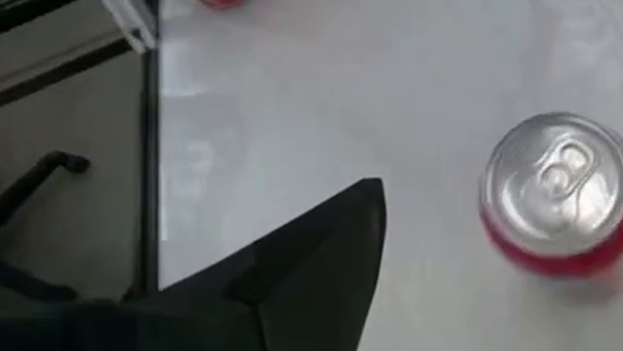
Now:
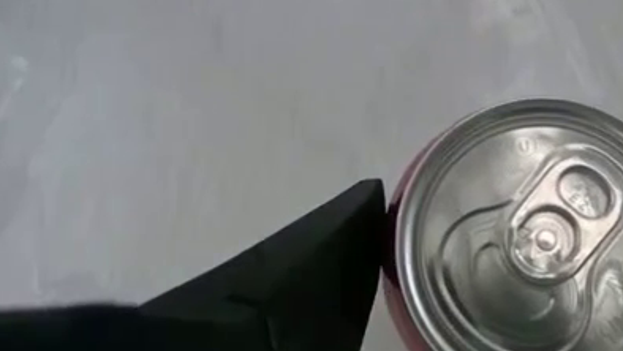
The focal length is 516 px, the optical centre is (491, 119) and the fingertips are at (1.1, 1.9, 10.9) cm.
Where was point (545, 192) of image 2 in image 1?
[554, 157]
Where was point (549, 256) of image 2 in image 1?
[558, 187]
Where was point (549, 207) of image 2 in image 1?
[556, 164]
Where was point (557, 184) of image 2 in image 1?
[560, 153]
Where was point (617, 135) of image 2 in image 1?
[590, 126]
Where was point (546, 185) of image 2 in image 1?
[554, 154]
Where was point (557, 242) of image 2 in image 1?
[561, 180]
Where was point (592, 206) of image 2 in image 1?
[578, 162]
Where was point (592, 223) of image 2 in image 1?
[578, 170]
